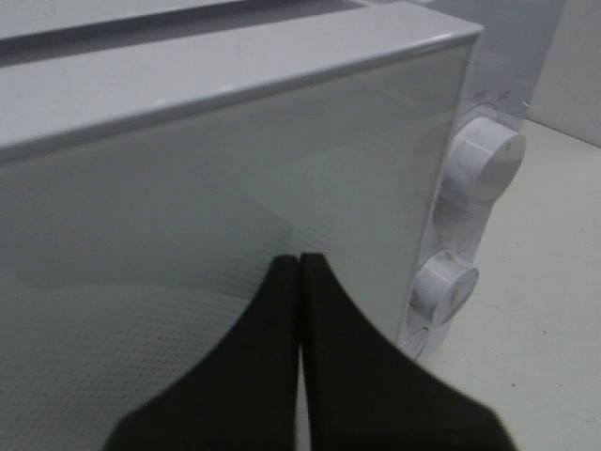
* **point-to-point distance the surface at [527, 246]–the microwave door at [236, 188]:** 403 millimetres.
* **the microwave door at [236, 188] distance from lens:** 103 millimetres.
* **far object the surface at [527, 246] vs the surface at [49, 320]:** The surface at [527, 246].
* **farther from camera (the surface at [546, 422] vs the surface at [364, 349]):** The surface at [546, 422].
